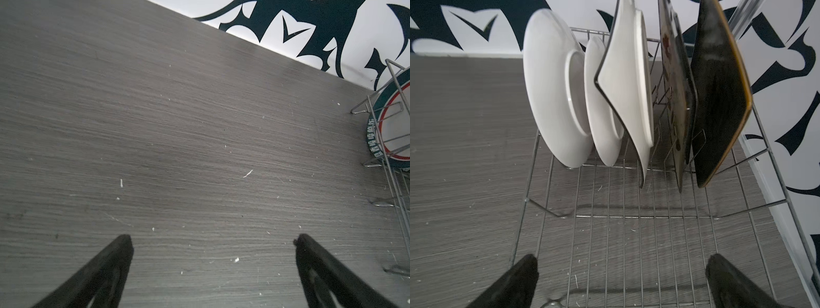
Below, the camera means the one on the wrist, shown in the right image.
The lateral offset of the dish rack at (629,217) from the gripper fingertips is 11 millimeters to the right.
